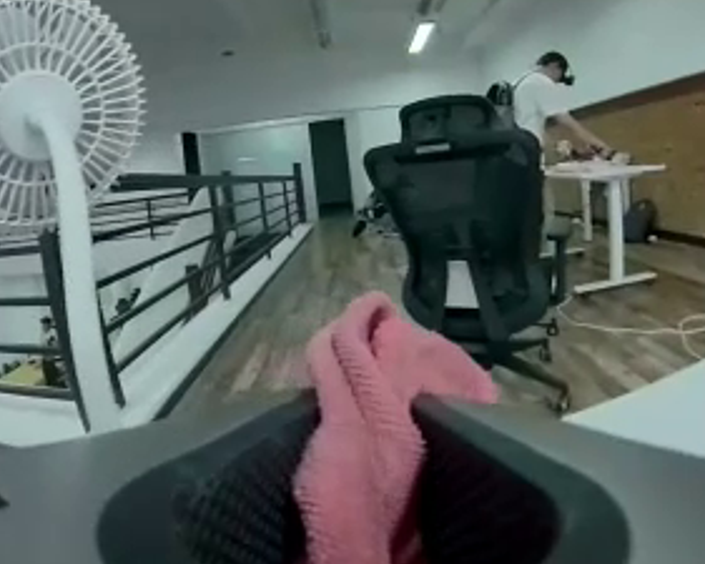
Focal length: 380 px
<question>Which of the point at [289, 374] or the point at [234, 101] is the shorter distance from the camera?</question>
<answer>The point at [289, 374].</answer>
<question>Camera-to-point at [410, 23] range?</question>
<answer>Roughly 4.72 meters.</answer>
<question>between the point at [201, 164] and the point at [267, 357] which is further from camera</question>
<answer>The point at [201, 164].</answer>
